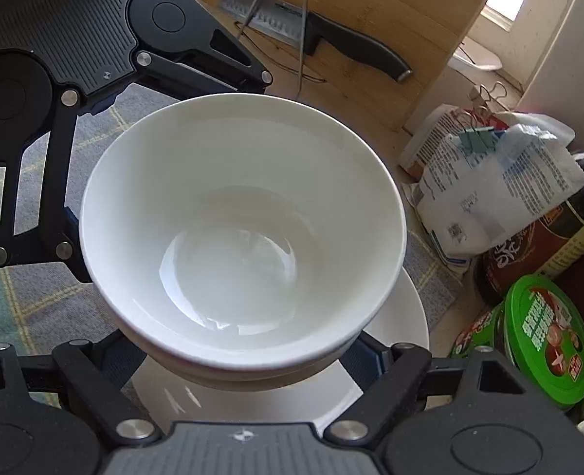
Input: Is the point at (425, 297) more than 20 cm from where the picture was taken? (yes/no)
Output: yes
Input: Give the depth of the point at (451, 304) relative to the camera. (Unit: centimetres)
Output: Depth: 28.9 cm.
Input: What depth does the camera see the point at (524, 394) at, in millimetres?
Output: Looks like 66 mm.
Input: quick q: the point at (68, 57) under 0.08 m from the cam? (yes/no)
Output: no
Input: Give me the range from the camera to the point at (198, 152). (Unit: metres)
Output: The depth is 0.136 m.
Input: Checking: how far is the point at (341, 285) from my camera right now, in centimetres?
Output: Roughly 12.3 cm from the viewpoint.
